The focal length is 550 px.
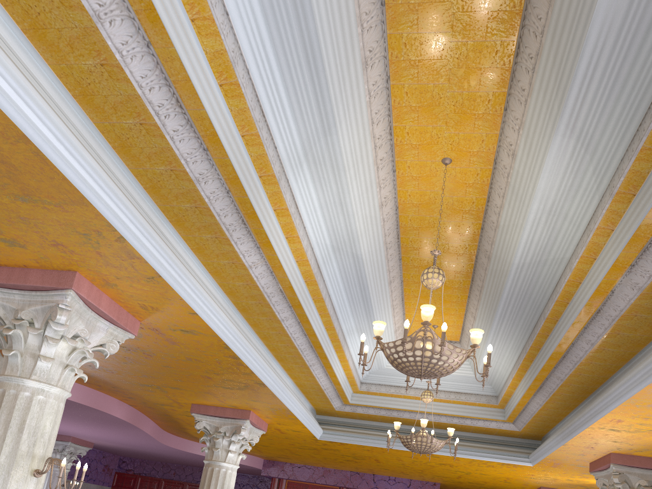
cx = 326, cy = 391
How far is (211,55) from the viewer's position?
317 centimetres

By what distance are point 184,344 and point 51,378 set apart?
155 centimetres

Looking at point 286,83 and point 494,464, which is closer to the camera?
point 286,83

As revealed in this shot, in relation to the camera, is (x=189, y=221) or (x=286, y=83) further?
(x=189, y=221)

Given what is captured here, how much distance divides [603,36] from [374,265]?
3.44m

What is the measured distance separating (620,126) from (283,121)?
7.47 feet

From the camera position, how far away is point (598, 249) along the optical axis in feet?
14.6

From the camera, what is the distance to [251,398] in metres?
7.99

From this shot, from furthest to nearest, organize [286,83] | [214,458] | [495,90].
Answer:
[214,458] > [495,90] > [286,83]

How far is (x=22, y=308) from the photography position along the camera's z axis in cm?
455

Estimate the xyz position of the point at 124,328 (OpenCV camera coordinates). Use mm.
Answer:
(-1911, -590, 5170)

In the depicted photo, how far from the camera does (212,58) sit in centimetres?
318

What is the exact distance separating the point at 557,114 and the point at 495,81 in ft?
2.14

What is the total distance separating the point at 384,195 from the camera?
5378mm

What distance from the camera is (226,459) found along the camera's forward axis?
29.7ft

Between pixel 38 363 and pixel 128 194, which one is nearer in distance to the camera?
pixel 128 194

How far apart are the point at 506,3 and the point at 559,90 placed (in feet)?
2.08

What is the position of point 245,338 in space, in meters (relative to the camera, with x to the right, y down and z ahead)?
(-0.87, -0.57, 5.90)

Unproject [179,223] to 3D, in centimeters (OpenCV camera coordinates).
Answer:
(-121, -139, 450)

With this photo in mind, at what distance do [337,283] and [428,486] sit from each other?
9.48 m

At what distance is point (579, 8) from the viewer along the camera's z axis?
3030 millimetres

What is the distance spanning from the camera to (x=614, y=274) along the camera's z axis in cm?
443

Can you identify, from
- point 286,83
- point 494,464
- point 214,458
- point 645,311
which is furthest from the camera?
point 494,464
